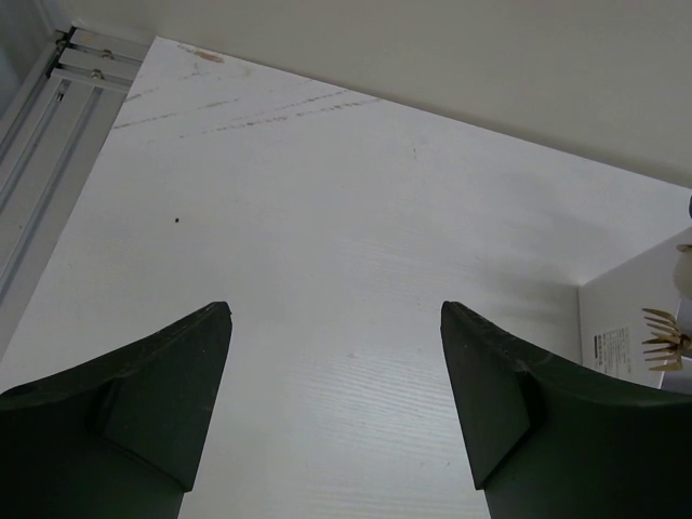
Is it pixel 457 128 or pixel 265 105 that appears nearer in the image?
pixel 265 105

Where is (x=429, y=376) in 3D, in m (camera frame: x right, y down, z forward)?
(0.069, 0.095, 0.363)

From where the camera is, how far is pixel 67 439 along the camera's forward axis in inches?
2.55

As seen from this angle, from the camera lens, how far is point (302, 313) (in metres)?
0.358

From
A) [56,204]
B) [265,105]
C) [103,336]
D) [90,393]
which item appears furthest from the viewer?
[265,105]

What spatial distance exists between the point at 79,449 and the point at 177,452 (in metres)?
0.041

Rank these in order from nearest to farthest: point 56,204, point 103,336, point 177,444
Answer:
point 177,444 < point 103,336 < point 56,204

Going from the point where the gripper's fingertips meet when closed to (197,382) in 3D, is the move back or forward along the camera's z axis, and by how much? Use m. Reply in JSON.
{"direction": "back", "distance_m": 0.032}

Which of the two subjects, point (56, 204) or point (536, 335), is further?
point (536, 335)

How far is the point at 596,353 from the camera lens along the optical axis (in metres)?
0.389

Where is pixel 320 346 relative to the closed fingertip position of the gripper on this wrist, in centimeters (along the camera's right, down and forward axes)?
(-1.8, 5.1, 20.1)

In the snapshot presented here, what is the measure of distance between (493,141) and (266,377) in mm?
372

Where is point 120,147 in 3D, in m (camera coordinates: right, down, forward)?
(-0.206, -0.106, 0.379)

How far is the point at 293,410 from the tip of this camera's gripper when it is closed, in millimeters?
203

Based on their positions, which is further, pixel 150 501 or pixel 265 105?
pixel 265 105

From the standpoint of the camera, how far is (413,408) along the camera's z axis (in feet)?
1.143

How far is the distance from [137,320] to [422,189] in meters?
0.293

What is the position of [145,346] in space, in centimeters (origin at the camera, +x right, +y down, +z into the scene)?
(-4.9, 2.0, 10.1)

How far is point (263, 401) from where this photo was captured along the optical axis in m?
0.322

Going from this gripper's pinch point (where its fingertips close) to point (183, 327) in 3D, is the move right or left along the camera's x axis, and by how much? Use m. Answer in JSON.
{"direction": "left", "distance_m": 0.040}

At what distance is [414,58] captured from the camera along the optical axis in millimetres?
434

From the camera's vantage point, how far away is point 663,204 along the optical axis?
0.528 meters

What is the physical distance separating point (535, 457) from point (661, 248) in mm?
360

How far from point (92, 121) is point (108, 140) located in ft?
0.135

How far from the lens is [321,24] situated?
0.409 metres

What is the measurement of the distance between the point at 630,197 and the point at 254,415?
506 millimetres

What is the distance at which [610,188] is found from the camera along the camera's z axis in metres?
0.515
